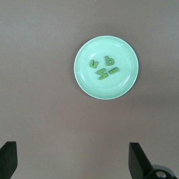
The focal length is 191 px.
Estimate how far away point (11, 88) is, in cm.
65.1
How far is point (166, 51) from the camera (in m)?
0.600
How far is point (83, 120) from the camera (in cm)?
65.7
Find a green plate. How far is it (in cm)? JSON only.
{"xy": [117, 86], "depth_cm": 62.0}
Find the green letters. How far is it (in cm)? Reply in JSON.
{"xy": [103, 74], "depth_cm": 61.6}
